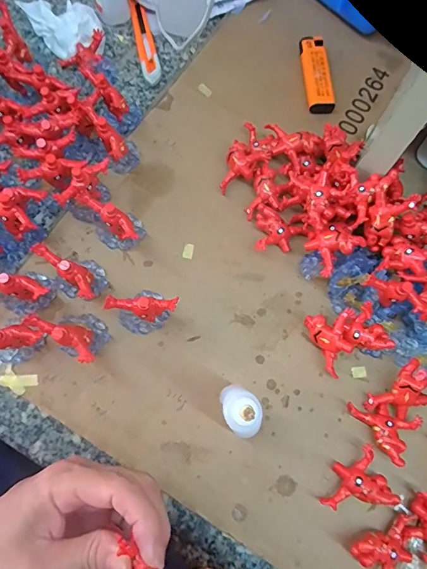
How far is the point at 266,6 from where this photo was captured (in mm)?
414

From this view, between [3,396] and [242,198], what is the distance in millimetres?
241

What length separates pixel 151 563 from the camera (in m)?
0.196

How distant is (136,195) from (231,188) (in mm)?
81

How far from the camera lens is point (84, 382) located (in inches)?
11.71

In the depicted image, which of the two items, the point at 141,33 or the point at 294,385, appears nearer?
the point at 294,385

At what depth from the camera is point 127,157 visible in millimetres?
347

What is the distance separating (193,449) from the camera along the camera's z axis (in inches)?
11.27

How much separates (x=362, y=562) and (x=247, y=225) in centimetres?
25.0

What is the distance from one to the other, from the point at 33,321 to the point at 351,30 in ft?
1.340

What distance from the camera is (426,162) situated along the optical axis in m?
0.345

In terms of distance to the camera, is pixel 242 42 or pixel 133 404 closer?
pixel 133 404

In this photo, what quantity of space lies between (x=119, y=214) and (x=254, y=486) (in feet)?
0.698

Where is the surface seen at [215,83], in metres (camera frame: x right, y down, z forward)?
(0.002, -0.191, 0.385)

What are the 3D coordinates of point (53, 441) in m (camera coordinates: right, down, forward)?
(-0.113, 0.111, 0.288)

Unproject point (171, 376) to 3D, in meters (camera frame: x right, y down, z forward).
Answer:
(-0.031, 0.068, 0.301)

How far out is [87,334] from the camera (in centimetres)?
28.3

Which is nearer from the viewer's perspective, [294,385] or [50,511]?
[50,511]

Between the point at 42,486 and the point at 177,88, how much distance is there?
0.338 metres

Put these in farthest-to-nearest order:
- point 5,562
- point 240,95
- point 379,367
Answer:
1. point 240,95
2. point 379,367
3. point 5,562

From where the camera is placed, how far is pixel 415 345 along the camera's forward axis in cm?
30.8

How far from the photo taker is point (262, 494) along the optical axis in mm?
280

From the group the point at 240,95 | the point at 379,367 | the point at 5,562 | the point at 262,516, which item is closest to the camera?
the point at 5,562
